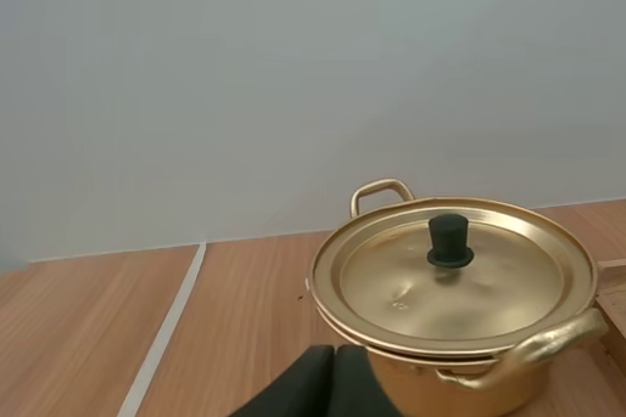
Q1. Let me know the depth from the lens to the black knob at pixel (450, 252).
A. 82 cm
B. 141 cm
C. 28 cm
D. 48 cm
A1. C

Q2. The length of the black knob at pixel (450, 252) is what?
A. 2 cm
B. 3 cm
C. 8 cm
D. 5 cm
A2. B

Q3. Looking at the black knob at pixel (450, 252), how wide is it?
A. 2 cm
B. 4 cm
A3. A

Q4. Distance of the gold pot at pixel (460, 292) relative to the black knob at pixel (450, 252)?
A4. 3 cm

